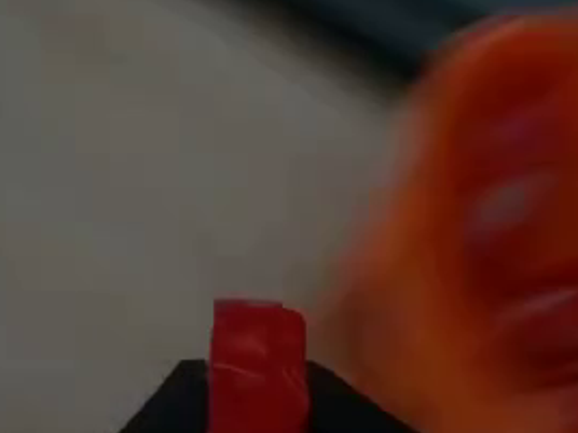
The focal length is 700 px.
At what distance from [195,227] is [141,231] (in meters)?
0.022

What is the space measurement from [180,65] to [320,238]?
0.098 meters

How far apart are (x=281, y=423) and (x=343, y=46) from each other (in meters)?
0.277

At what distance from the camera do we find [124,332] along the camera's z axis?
0.835 ft

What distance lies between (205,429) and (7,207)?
210 millimetres

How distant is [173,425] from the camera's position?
0.256 feet

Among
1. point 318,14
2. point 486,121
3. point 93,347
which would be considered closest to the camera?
point 486,121

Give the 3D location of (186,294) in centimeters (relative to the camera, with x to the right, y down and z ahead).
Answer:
(-4.0, 3.0, 26.8)

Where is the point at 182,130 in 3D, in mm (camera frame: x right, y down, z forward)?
(-46, -36, 297)

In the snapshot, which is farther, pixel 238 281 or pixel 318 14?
pixel 318 14

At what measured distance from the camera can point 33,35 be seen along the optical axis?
11.63 inches

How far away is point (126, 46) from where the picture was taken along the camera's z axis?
30.6 centimetres

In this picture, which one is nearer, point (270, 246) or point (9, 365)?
point (9, 365)

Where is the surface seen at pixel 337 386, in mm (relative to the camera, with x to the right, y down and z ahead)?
(6, 23, 95)

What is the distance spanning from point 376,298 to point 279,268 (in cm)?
4.0

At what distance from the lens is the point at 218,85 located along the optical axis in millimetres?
311

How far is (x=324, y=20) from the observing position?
34.2cm

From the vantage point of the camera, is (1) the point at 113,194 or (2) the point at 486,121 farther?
(1) the point at 113,194

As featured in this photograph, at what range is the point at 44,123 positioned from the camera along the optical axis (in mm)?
280

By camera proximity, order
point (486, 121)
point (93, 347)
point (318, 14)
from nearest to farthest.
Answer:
1. point (486, 121)
2. point (93, 347)
3. point (318, 14)

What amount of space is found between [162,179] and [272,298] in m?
0.066

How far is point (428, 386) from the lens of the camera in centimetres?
25.2

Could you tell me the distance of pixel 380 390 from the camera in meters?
0.272
